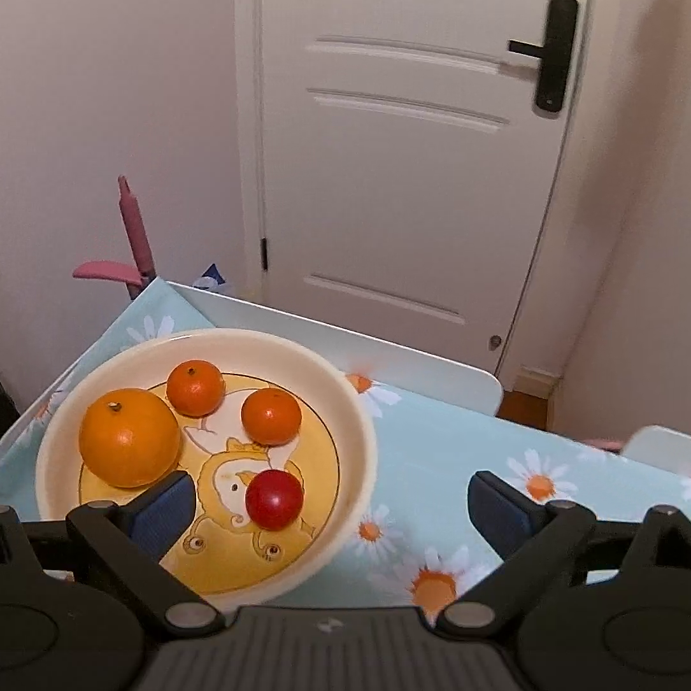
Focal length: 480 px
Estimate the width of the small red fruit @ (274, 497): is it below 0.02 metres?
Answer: no
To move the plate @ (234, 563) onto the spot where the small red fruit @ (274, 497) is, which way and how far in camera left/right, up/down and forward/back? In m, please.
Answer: 0.022 metres to the right, 0.037 metres up, 0.007 metres forward
